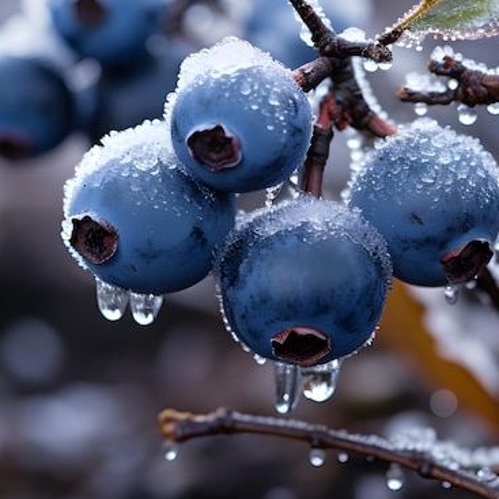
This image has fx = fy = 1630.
Operator: Planning a pinch grasp: is the blueberry at pixel [303, 282] narrower than the 1 inch finger gap?
Robot: Yes
